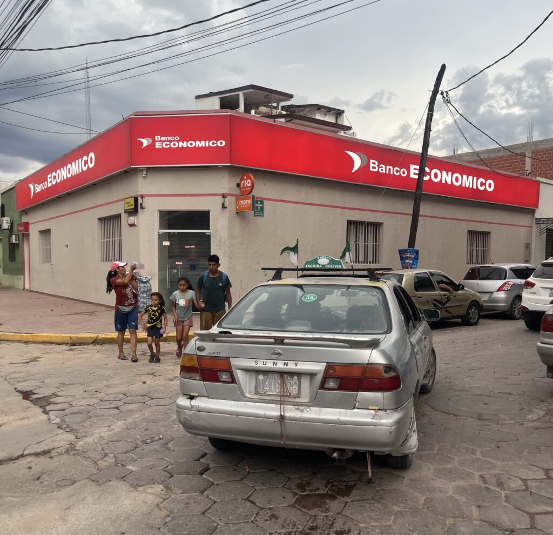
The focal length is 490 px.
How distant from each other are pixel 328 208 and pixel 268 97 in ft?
81.0

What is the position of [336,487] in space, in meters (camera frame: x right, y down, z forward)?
(0.42, 1.54, 3.40)

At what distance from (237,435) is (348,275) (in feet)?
6.74

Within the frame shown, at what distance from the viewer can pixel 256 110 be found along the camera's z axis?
36.7 m

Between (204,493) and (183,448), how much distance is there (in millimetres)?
856

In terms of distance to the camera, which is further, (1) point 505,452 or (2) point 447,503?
(1) point 505,452

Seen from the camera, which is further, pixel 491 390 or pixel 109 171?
pixel 109 171

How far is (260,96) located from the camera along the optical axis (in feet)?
119

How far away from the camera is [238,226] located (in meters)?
12.7

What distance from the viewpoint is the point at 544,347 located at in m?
5.69

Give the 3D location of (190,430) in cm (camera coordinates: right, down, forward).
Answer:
(-62, 118, 353)

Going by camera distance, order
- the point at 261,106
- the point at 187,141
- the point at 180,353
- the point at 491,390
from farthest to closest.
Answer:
1. the point at 261,106
2. the point at 187,141
3. the point at 180,353
4. the point at 491,390

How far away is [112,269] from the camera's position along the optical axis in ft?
25.8

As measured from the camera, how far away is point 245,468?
3.72 m

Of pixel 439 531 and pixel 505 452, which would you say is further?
pixel 505 452

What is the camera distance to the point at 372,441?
308cm

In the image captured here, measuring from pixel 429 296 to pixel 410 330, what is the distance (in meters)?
6.67

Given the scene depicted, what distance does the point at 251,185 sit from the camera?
40.2 ft

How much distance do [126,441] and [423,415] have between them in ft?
9.54

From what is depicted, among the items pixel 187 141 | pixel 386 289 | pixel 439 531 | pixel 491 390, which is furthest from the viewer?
pixel 187 141

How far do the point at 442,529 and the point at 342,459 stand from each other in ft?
2.63

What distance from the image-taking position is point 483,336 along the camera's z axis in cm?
1012

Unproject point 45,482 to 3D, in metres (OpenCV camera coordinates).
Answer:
(-1.69, 1.57, 3.55)
